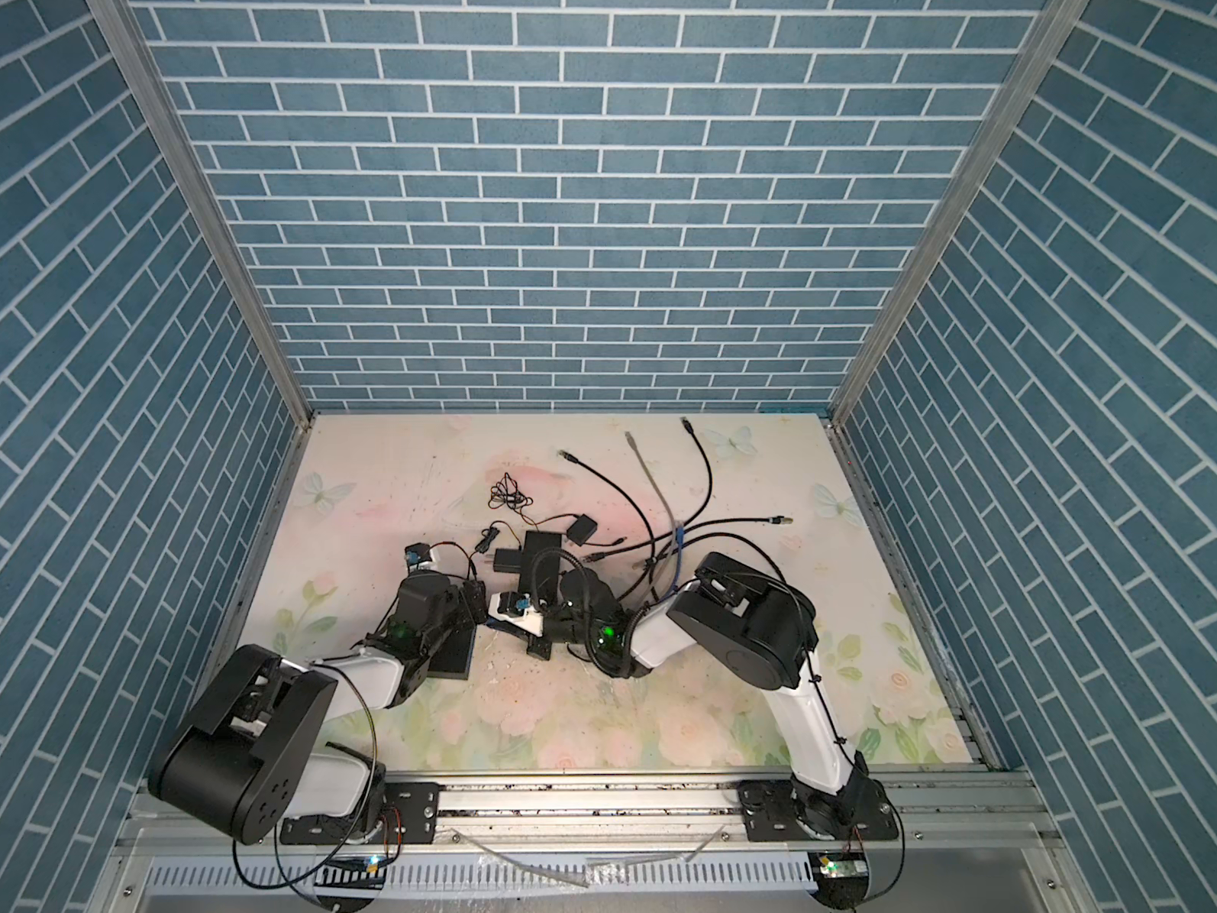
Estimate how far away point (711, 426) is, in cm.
123.4
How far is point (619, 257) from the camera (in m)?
0.991
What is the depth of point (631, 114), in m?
0.817
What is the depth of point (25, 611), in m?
0.604
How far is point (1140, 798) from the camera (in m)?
0.634
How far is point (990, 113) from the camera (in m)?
0.818
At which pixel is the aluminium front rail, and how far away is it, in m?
(433, 815), 0.746 m
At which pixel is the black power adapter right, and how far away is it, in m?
(584, 526), 1.040 m
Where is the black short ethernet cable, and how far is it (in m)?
(566, 455), 1.161 m
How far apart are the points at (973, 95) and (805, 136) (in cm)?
23.3
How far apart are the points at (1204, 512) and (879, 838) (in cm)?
52.6
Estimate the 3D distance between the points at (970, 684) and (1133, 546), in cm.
36.3
